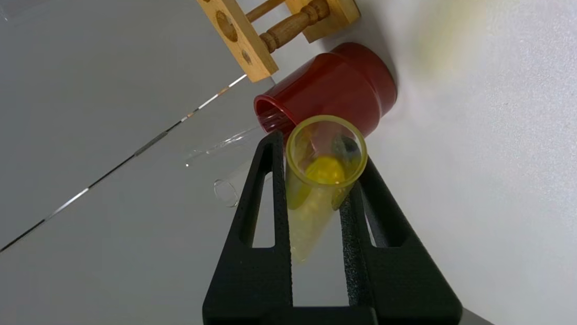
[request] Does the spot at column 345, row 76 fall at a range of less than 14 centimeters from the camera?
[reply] no
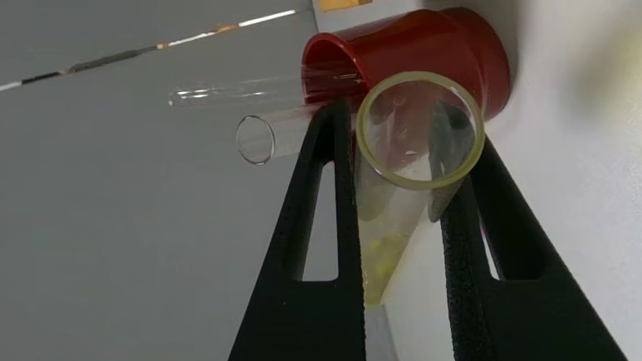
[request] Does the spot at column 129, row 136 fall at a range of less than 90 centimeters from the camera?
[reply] yes
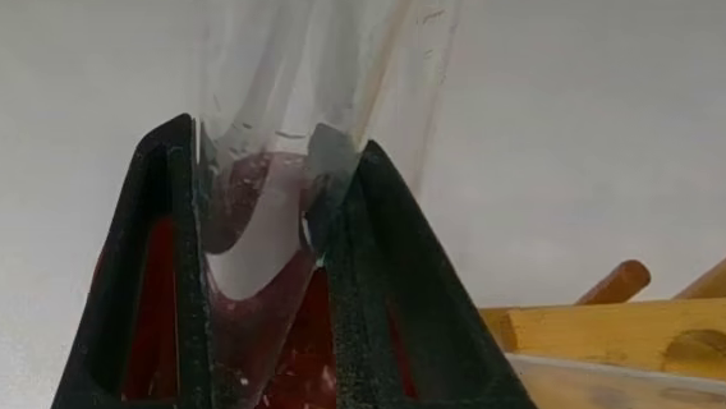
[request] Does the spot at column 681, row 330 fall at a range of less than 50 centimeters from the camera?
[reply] yes
